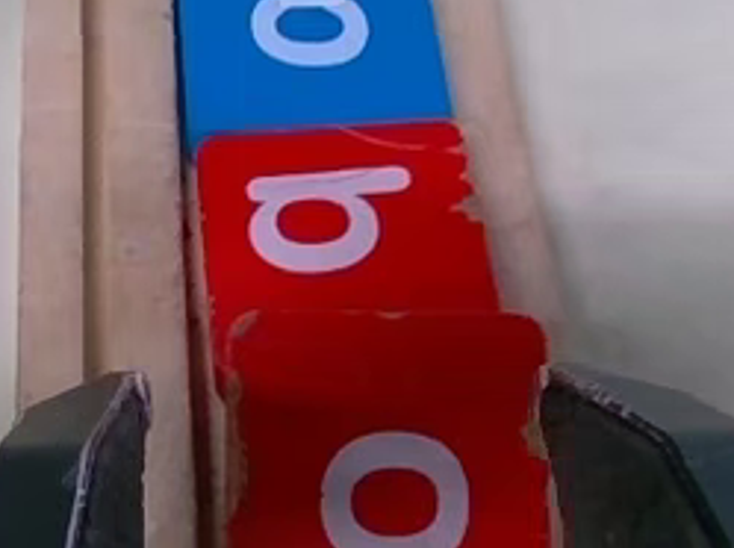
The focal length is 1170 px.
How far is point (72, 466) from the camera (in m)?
0.082
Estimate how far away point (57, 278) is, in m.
0.130
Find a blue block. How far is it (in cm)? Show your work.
Pixel: (308, 27)
Edge pixels: (178, 46), (432, 11)
Size in pixels = sqrt((432 - 178)**2 + (46 - 11)**2) = 256 px
Physical size ~ 3.1 cm
Distance = focal length * physical size / size in pixels = 1170 * 3.1 / 256 = 14.2 cm
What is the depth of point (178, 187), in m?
0.135
